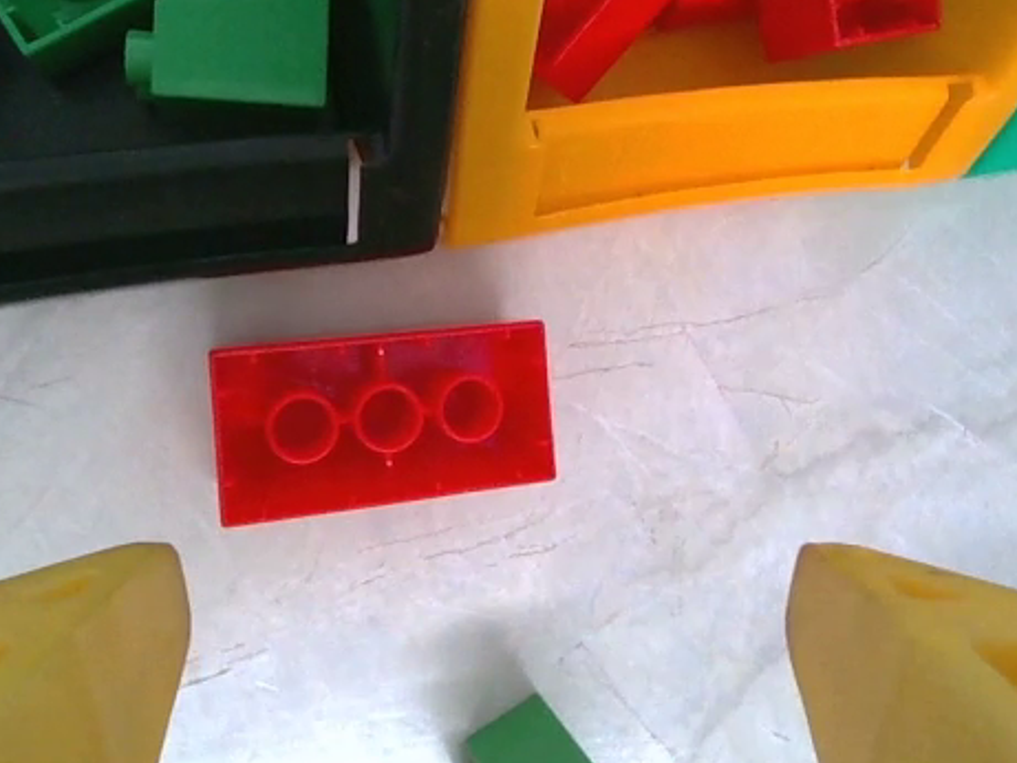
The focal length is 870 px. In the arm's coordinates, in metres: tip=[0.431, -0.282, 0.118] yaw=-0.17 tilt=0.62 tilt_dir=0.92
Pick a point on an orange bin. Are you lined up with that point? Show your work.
Orange bin: pixel (737, 142)
Where the gripper would land, going straight down: (361, 485)
Offset right in the picture ≈ 0.066 m
Offset up in the picture ≈ 0.064 m
Picture right, in the arm's axes = (cos(yaw), sin(yaw)) = (cos(-0.17), sin(-0.17)) = (0.986, -0.169)
Picture up, in the arm's axes = (-sin(yaw), cos(yaw)) = (0.169, 0.986)
Move = offset right × picture right + offset up × picture up = 0.066 × (0.986, -0.169) + 0.064 × (0.169, 0.986) = (0.076, 0.052) m
Target = tip + move = (0.431, -0.282) + (0.076, 0.052) = (0.507, -0.230) m
Distance to move = √(0.076² + 0.052²) = 0.092 m
Lined up (within 0.02 m)? 0.092 ≥ 0.02, so no
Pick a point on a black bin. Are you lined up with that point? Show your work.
Black bin: pixel (120, 208)
Where the gripper would land, going straight down: (361, 485)
Offset right in the picture ≈ -0.042 m
Offset up in the picture ≈ 0.048 m
Picture right, in the arm's axes = (cos(yaw), sin(yaw)) = (cos(-0.17), sin(-0.17)) = (0.986, -0.169)
Picture up, in the arm's axes = (-sin(yaw), cos(yaw)) = (0.169, 0.986)
Move = offset right × picture right + offset up × picture up = -0.042 × (0.986, -0.169) + 0.048 × (0.169, 0.986) = (-0.033, 0.054) m
Target = tip + move = (0.431, -0.282) + (-0.033, 0.054) = (0.398, -0.228) m
Distance to move = √((-0.033)² + 0.054²) = 0.063 m
Lined up (within 0.02 m)? 0.063 ≥ 0.02, so no
